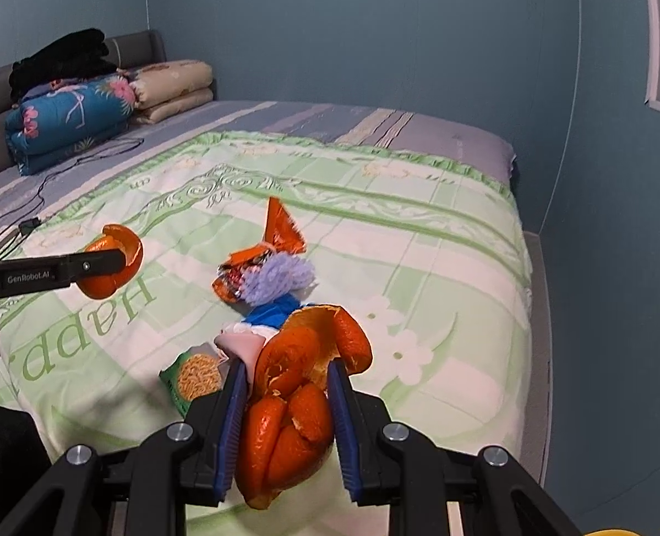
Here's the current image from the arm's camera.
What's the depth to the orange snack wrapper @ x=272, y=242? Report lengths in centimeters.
Around 39.9 cm.

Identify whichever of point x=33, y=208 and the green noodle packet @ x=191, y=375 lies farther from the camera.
Point x=33, y=208.

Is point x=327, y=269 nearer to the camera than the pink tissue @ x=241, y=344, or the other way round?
The pink tissue @ x=241, y=344.

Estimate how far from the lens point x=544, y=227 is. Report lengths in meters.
Around 1.482 m.

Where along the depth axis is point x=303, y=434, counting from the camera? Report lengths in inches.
Around 3.7 in.

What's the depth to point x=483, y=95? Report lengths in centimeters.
Around 133.0 cm.

